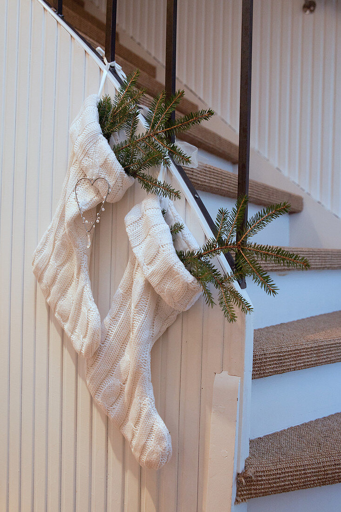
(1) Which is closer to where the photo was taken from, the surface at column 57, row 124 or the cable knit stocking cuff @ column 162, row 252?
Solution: cable knit stocking cuff @ column 162, row 252
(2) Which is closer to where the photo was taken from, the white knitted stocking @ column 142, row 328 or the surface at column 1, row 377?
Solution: white knitted stocking @ column 142, row 328
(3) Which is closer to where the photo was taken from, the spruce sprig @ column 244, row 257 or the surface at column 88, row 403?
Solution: spruce sprig @ column 244, row 257
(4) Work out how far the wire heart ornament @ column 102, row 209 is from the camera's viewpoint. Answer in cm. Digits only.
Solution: 94.4
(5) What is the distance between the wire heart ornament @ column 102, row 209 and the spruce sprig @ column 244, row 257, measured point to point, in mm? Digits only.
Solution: 271
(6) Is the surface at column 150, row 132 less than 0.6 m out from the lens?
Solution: nope
